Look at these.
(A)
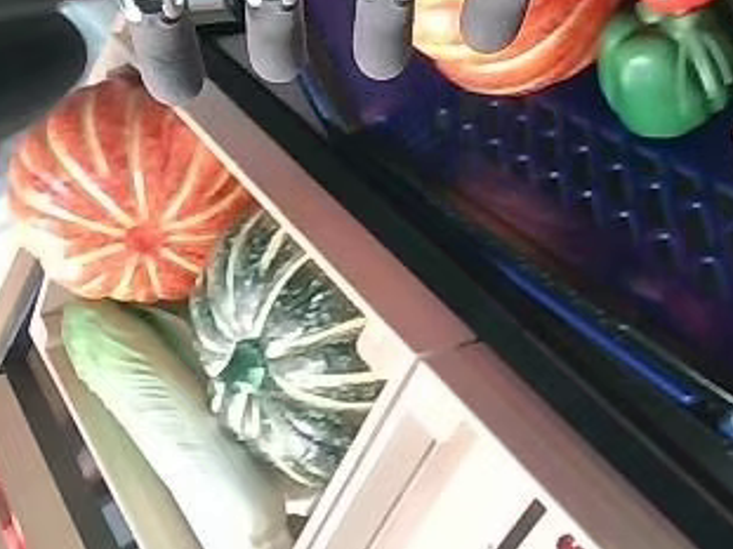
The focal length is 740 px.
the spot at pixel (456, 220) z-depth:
51 cm
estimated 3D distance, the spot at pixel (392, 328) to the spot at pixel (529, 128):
19 cm
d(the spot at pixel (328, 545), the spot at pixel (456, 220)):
25 cm
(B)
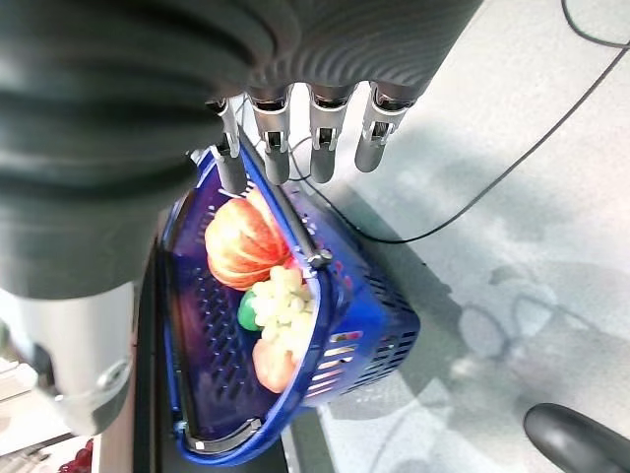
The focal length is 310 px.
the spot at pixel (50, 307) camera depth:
6 cm
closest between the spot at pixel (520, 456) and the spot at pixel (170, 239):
the spot at pixel (520, 456)
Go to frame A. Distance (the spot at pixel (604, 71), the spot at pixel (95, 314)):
50 cm
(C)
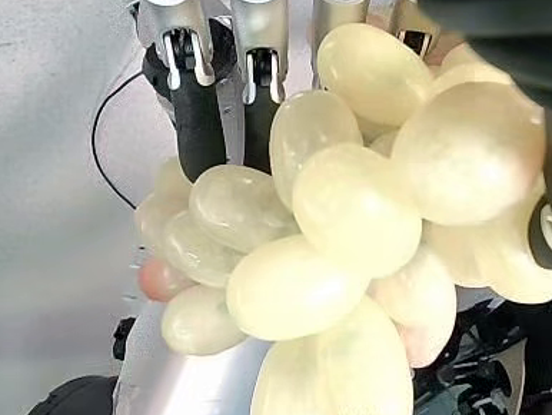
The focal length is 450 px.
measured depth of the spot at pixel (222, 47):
15 cm
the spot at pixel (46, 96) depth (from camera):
87 cm
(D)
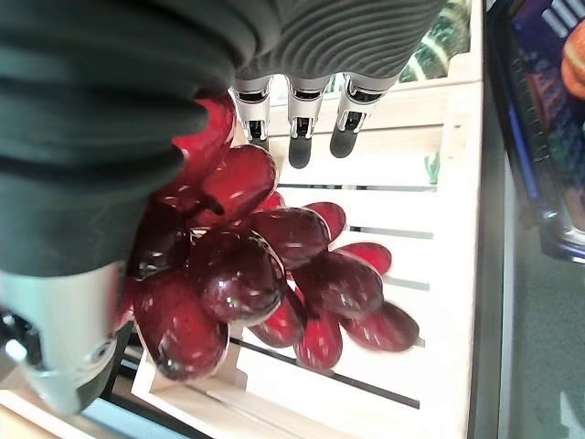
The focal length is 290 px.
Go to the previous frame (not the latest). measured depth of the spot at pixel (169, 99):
14 cm
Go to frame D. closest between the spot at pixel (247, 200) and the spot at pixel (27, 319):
the spot at pixel (27, 319)
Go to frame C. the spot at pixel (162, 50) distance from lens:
13 cm
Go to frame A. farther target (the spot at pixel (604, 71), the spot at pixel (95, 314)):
the spot at pixel (95, 314)
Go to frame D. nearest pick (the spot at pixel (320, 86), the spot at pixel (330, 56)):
the spot at pixel (330, 56)
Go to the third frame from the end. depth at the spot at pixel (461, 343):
54 cm
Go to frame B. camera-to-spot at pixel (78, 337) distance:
6 cm
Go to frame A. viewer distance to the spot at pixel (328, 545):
55 cm
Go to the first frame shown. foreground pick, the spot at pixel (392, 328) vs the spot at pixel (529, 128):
the spot at pixel (392, 328)
